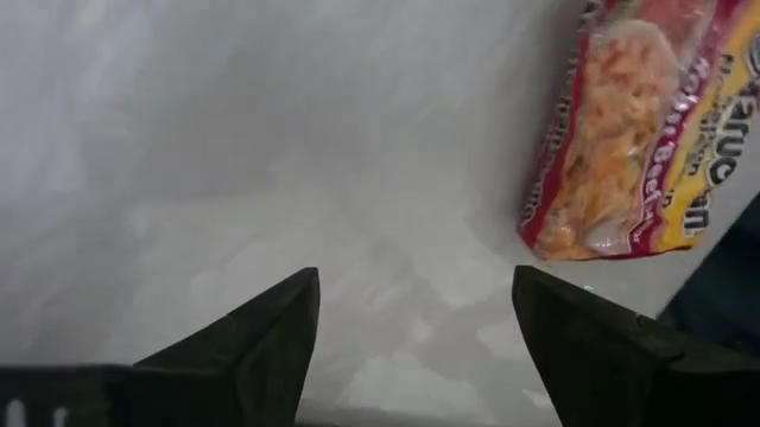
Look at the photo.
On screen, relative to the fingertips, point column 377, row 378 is lower.
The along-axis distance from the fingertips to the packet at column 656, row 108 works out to 5 cm.
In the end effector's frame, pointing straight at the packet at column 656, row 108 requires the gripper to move up.
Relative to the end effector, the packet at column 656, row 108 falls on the right.
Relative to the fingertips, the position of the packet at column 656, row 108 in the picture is higher.
